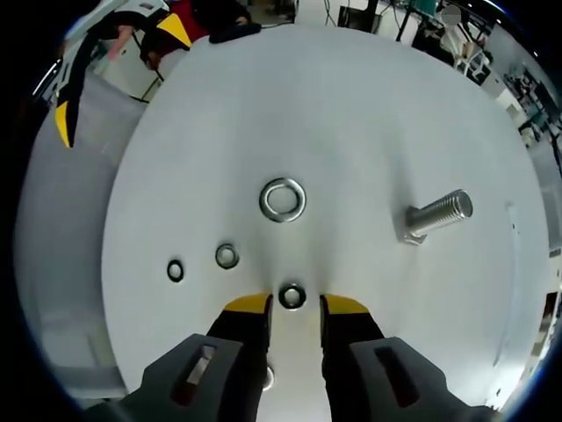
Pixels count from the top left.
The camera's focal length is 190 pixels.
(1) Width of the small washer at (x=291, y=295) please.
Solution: Approx. 1.9 cm
